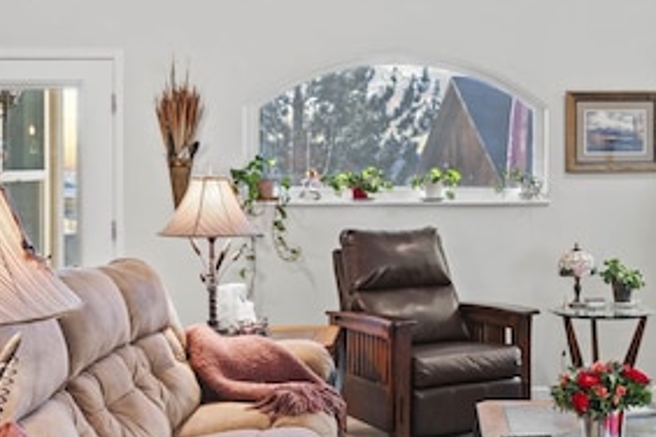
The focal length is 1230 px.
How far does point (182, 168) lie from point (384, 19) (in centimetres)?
136

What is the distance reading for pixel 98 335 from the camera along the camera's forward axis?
371 centimetres

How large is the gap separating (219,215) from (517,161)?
2.31 metres

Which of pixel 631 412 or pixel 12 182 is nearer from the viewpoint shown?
pixel 631 412

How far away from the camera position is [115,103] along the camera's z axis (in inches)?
273

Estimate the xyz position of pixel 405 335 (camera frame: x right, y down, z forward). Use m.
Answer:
(0.34, 0.52, 5.42)

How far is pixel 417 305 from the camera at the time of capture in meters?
6.03

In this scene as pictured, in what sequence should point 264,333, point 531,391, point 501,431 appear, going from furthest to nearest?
point 531,391
point 264,333
point 501,431

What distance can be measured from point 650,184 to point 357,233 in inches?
70.7

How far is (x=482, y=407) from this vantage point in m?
4.33

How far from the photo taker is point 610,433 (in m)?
3.59

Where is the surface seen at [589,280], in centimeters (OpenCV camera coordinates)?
(146, 34, 673)

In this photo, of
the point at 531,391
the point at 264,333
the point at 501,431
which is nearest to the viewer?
the point at 501,431

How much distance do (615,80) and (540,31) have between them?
492 millimetres

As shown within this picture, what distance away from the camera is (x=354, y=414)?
580 centimetres

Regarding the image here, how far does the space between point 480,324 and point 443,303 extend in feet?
0.70

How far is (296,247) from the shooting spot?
6.85 metres

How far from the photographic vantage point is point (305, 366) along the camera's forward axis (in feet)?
15.6

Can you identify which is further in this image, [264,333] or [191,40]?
[191,40]

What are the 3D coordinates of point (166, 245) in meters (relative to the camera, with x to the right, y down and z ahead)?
(-0.87, 0.15, 6.88)

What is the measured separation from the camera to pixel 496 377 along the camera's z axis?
5610mm

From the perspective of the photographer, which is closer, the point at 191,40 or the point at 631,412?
the point at 631,412

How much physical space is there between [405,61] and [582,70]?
0.98m
